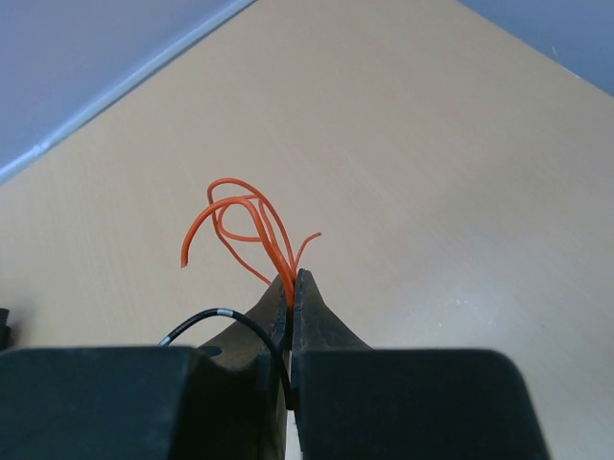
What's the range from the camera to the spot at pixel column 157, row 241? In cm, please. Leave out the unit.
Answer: 38.6
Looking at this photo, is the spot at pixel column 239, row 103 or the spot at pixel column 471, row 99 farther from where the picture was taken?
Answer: spot at pixel column 239, row 103
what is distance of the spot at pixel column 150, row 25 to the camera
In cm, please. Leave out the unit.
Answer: 49.6
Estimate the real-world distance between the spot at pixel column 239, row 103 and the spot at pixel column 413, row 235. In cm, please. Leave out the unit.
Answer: 25.6
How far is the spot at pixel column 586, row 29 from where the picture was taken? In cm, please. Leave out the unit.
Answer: 31.7
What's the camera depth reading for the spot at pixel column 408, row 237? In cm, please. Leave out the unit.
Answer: 30.5
